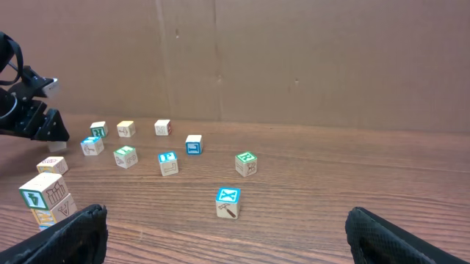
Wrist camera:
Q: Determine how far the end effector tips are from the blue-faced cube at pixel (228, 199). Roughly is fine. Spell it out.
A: two hundred thirty-seven millimetres
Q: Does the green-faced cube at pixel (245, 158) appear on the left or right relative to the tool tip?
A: right
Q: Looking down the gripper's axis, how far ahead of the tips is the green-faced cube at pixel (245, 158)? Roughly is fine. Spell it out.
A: two hundred eighty-eight millimetres
